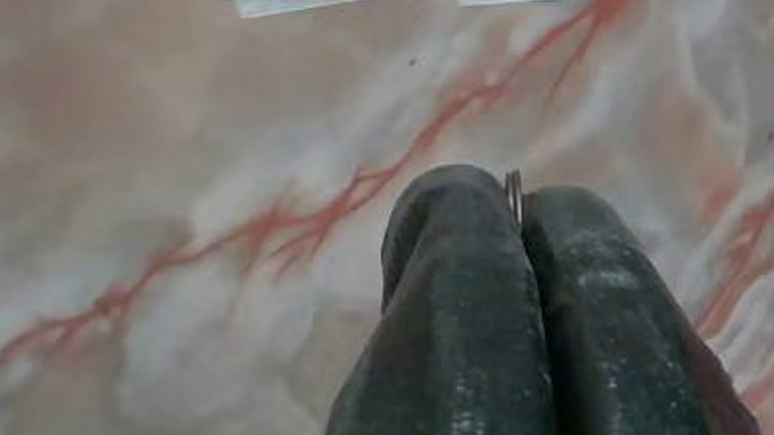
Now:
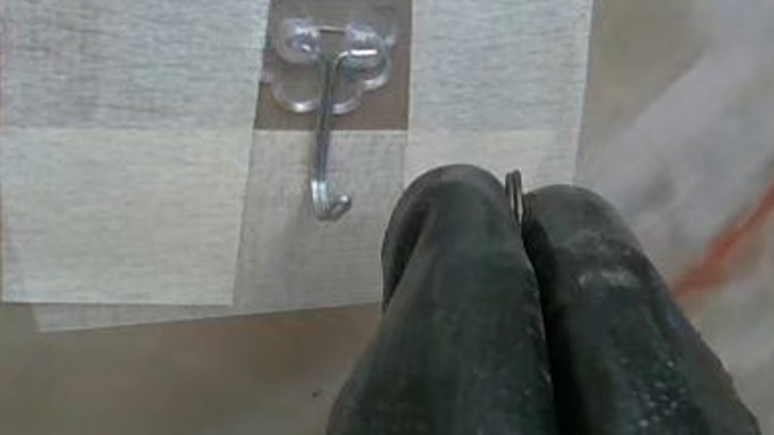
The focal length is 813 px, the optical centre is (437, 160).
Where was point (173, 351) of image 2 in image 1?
[322, 29]
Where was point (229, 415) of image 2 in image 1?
[360, 80]
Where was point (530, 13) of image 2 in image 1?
out of view
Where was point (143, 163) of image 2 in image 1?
out of view
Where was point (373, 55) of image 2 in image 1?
out of view
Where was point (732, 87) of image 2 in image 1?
out of view
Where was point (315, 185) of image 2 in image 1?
out of view
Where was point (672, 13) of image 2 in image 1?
out of view
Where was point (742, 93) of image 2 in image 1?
out of view
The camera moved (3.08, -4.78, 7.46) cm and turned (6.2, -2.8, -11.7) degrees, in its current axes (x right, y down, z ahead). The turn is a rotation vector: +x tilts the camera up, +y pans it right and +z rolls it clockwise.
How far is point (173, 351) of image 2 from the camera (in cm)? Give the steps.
Match in image 1: (322, 29)
Lens distortion: small
Corrected for the turn = (322, 29) rotated by (-6.2, 2.8, 11.7) degrees = (383, 102)
Parallax in y = 102 - 351 = -249 px
Pixels from centre = 102 - 160 = -58 px
Depth = (focal length * move down - pixels from centre * move ahead) / parallax = (813 * (-4.78) - (-58) * 7.46) / (-249) = (-3886.14 - (-432.68)) / (-249) = -3453.46 / (-249) = 13.9 cm
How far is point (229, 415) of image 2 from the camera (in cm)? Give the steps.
Match in image 1: (360, 80)
Lens distortion: small
Corrected for the turn = (360, 80) rotated by (-6.2, 2.8, 11.7) degrees = (409, 158)
Parallax in y = 158 - 415 = -257 px
Pixels from centre = 158 - 160 = -2 px
Depth = (focal length * move down - pixels from centre * move ahead) / parallax = (813 * (-4.78) - (-2) * 7.46) / (-257) = (-3886.14 - (-14.92)) / (-257) = -3871.22 / (-257) = 15.1 cm
